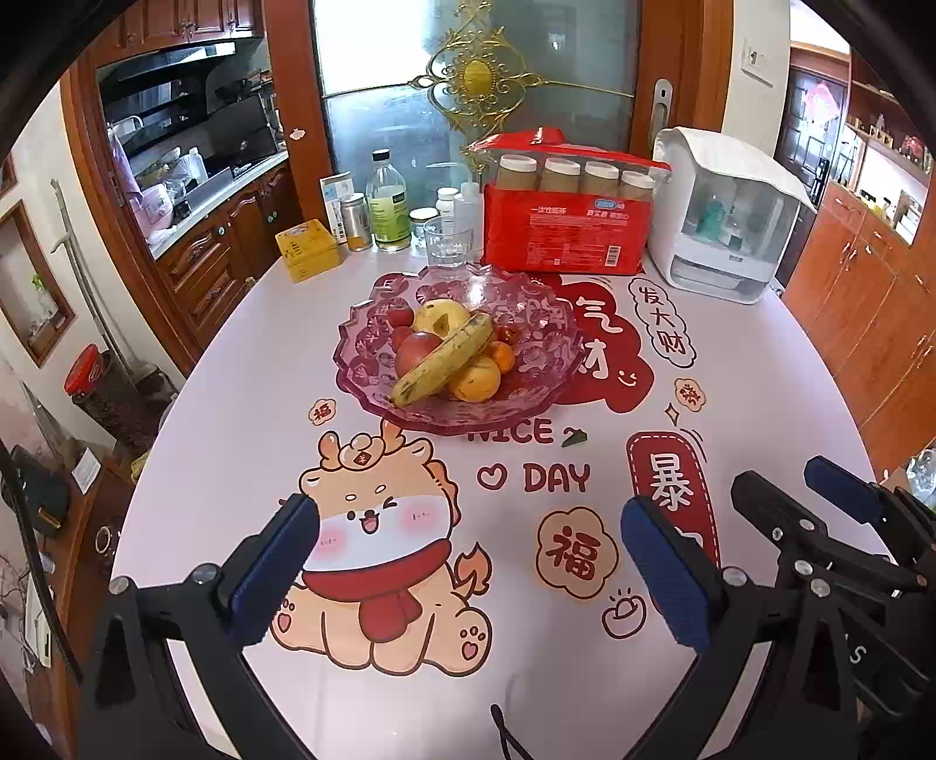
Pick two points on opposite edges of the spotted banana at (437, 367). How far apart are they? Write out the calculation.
True size: about 13.4 cm
Edges: (397, 405), (492, 318)
Apparent size = sqrt((492 - 397)^2 + (405 - 318)^2) = 129 px
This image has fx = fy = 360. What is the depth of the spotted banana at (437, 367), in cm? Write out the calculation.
Distance from the camera = focal length * true size / apparent size = 360 * 13.4 / 129 = 37.4 cm
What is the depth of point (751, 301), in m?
0.535
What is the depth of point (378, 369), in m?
0.407
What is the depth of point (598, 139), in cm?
53.9
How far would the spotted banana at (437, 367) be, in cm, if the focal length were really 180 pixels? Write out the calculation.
Distance from the camera = focal length * true size / apparent size = 180 * 13.4 / 129 = 18.7 cm
